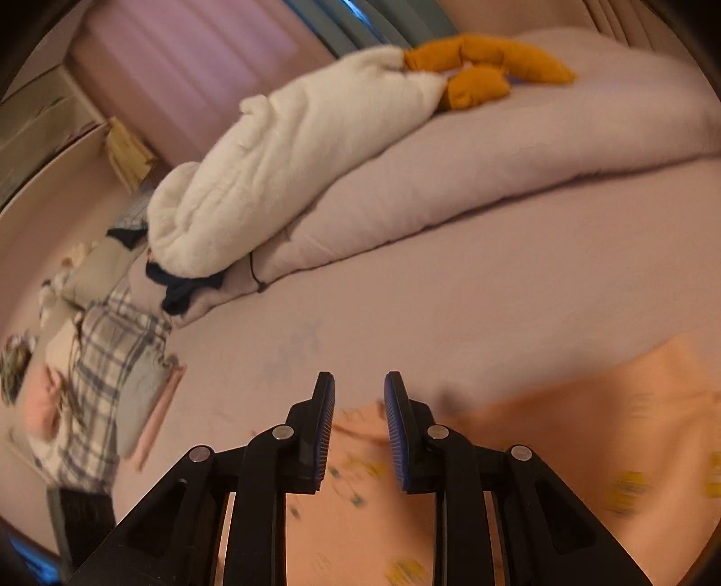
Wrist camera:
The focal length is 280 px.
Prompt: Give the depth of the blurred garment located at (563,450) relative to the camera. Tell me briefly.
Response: Somewhere near 4.0 in.

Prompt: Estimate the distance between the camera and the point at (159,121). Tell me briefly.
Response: Looks like 33.4 in.

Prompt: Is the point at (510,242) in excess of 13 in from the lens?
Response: No.

